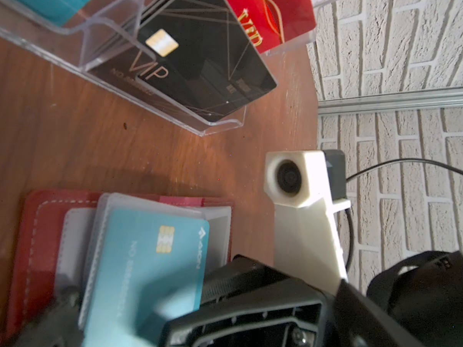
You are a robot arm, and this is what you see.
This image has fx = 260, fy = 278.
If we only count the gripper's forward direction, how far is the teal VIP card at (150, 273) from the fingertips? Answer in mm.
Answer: Approx. 15 mm.
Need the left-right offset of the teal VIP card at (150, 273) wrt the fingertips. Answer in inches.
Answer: About 0.9 in left, I think.
